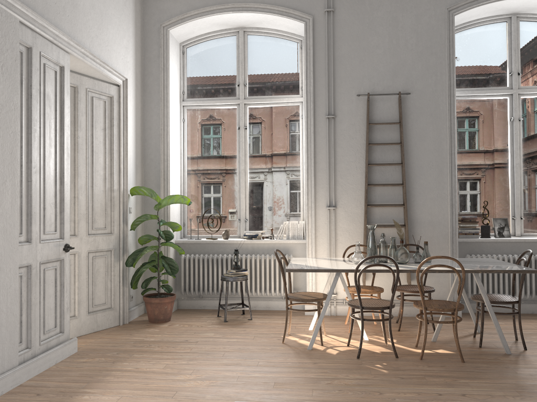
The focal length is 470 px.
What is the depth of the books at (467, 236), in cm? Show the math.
Endpoints: (458, 236), (480, 236)
Real span ≈ 28.4 cm
Span in the image = 480 - 458 = 22 px
Depth = focal length * real span / span in the image = 470 * 28.4 / 22 = 606.7 cm
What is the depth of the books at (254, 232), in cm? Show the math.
Endpoints: (244, 232), (265, 232)
Real span ≈ 28.4 cm
Span in the image = 265 - 244 = 21 px
Depth = focal length * real span / span in the image = 470 * 28.4 / 21 = 635.6 cm
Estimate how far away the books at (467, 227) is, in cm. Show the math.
Endpoints: (458, 227), (476, 227)
Real span ≈ 23.1 cm
Span in the image = 476 - 458 = 18 px
Depth = focal length * real span / span in the image = 470 * 23.1 / 18 = 603.2 cm
